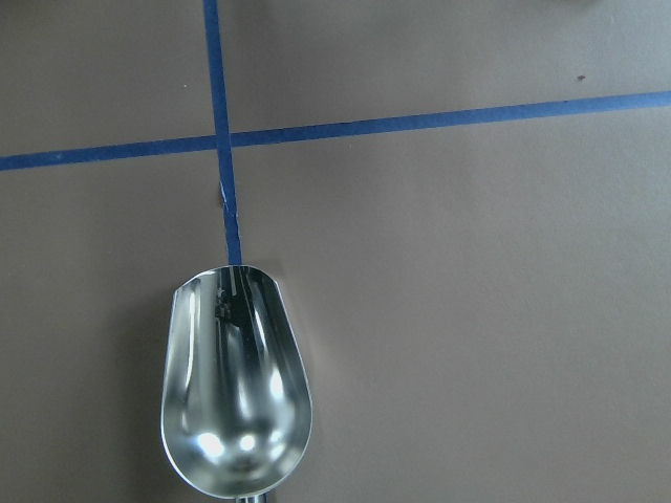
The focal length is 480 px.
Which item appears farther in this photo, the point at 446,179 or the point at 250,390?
the point at 446,179

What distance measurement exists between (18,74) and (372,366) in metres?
0.330

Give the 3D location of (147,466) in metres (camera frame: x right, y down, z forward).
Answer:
(-0.138, 0.159, 0.353)

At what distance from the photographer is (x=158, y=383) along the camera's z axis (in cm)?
35.2

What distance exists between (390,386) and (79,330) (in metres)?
0.229

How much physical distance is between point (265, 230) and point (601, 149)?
24.8 cm

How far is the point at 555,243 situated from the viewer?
1.149 ft

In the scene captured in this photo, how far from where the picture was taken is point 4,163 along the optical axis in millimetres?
347

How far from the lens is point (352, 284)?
350 mm

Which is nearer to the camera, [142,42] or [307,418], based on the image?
[307,418]

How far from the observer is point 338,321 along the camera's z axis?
351 millimetres

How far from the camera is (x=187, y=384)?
32.3 centimetres

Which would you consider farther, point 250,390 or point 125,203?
point 125,203

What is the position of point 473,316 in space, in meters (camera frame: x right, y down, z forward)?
(0.099, 0.049, 0.351)

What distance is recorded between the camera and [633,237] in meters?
0.350

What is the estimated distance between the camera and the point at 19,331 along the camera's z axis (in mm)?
350

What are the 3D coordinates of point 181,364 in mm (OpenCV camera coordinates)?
(-104, 77, 325)

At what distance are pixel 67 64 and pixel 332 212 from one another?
0.711ft

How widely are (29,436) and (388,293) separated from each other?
0.282 meters

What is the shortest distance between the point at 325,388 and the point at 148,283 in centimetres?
14.9

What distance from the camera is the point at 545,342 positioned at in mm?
352
